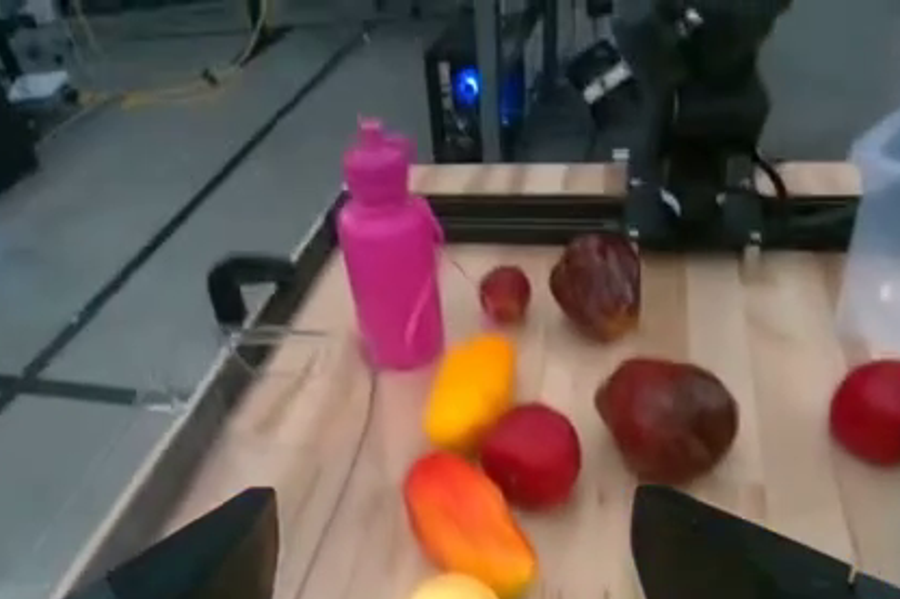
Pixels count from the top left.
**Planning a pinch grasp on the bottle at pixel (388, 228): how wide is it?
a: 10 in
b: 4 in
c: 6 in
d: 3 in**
d: 3 in

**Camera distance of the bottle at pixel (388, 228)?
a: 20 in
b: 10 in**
a: 20 in

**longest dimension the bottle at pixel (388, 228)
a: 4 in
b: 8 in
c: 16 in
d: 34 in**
b: 8 in

